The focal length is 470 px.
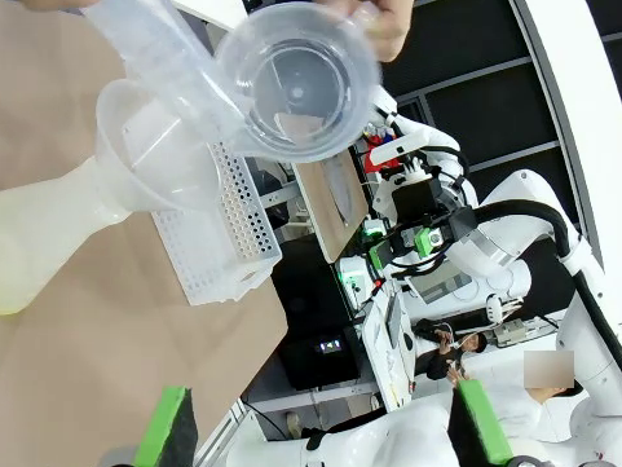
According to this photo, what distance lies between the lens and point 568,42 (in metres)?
3.840

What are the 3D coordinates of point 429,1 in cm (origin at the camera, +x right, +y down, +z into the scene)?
(121.3, -242.9, 436.9)

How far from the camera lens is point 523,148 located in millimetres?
4371

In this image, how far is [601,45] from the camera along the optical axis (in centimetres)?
373.2

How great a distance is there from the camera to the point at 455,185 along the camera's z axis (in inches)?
23.91

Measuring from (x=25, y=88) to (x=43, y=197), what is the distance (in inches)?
9.53

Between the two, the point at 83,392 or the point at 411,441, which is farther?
the point at 411,441

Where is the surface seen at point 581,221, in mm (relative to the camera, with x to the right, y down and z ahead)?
(2691, -152, 4138)

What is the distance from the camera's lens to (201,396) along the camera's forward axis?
57.0 centimetres

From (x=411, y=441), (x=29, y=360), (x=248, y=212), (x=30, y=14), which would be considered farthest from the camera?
(x=248, y=212)

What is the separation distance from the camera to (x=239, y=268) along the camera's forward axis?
0.766 m

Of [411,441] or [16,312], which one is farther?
[411,441]

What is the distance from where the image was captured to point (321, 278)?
1.929 m

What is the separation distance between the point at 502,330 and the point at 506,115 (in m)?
2.197

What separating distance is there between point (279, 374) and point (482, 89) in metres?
3.395

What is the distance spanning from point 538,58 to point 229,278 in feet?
14.524

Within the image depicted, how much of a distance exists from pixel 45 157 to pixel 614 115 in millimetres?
4849

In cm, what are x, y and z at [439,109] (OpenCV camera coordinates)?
(129.1, -127.7, 453.8)

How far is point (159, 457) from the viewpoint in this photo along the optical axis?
10.6 centimetres

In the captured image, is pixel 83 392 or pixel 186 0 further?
pixel 186 0

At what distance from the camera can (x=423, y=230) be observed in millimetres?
469

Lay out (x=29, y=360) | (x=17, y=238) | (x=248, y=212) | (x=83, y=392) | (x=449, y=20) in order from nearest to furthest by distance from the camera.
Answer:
(x=17, y=238) < (x=29, y=360) < (x=83, y=392) < (x=248, y=212) < (x=449, y=20)

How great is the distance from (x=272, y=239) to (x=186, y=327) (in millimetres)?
251
